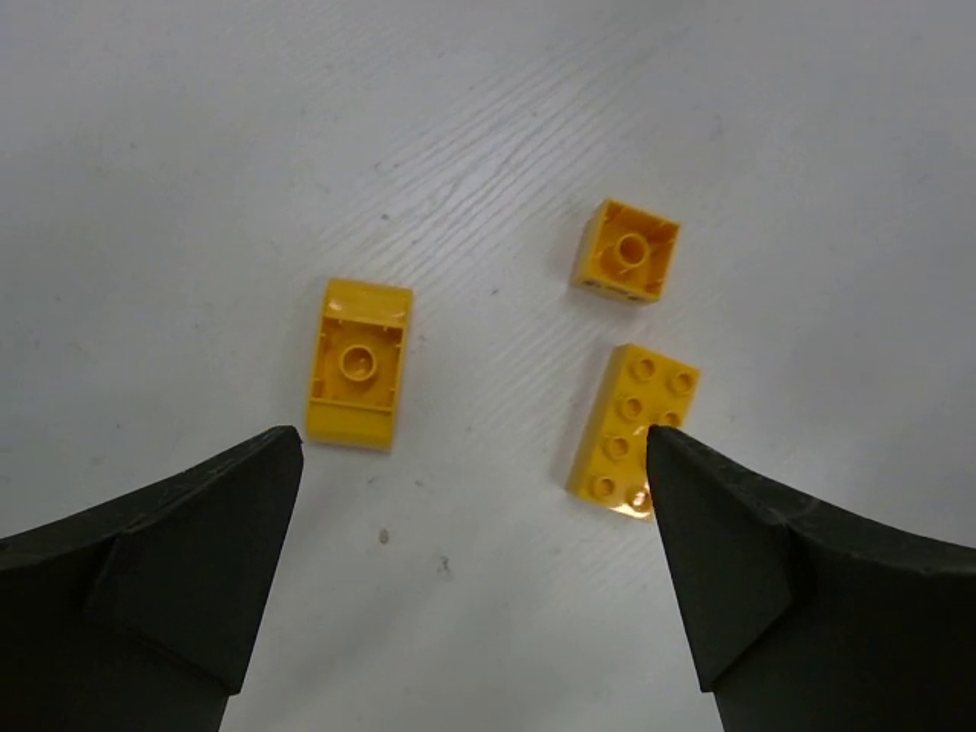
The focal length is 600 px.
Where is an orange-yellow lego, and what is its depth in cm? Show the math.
Location: (645, 389)
Opposite edges: (606, 507), (659, 355)
Apparent span = sqrt((659 - 606)^2 + (507 - 355)^2) = 161 px
Physical span: about 6.2 cm
Depth = focal length * physical span / apparent span = 600 * 6.2 / 161 = 23.1 cm
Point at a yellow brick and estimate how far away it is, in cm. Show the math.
Location: (629, 243)
Opposite edges: (611, 298), (640, 211)
Apparent span = sqrt((640 - 611)^2 + (298 - 211)^2) = 92 px
Physical span: about 3.5 cm
Depth = focal length * physical span / apparent span = 600 * 3.5 / 92 = 22.8 cm
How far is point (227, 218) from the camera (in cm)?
23.0
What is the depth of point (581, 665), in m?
0.245
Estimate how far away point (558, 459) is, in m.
0.246
